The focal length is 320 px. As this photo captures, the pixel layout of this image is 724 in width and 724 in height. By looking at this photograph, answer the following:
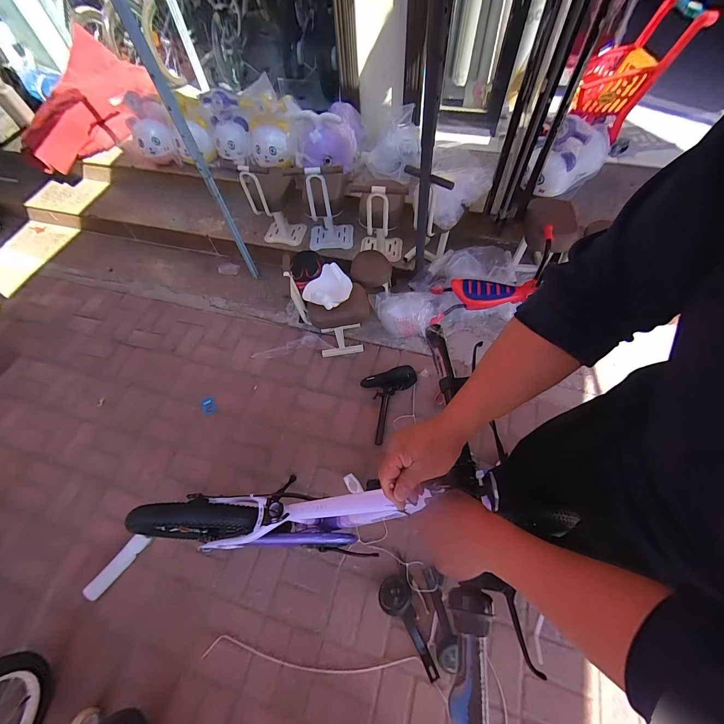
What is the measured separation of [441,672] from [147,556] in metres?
1.04

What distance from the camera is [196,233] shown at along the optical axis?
184.3 cm

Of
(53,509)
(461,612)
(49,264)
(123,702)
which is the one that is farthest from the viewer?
(49,264)

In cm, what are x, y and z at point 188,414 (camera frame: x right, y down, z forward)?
(-76.4, 23.2, 142.9)

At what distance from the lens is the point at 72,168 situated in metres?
1.90

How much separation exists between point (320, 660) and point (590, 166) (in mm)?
2181

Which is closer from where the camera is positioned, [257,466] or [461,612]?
[461,612]

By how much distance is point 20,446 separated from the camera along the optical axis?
4.486 feet

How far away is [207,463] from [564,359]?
133.0 centimetres

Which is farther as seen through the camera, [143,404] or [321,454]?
[143,404]

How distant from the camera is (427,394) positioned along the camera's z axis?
4.577 ft

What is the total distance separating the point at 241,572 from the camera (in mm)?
1132

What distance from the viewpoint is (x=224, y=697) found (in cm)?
97.7

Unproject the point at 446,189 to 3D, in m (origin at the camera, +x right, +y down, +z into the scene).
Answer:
(0.309, -0.630, 1.182)

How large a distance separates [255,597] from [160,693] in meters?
0.35

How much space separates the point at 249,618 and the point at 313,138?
1.92 m

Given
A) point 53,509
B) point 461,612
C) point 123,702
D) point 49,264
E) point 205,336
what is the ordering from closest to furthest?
point 461,612 < point 123,702 < point 53,509 < point 205,336 < point 49,264

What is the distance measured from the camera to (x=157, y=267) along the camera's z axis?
1.90m

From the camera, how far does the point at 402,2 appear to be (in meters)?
1.75

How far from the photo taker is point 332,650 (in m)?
1.02

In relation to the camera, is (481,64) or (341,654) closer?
(341,654)

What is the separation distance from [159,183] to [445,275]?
173.3 cm

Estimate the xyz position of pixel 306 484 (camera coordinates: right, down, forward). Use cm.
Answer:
(-21.4, 47.4, 125.3)
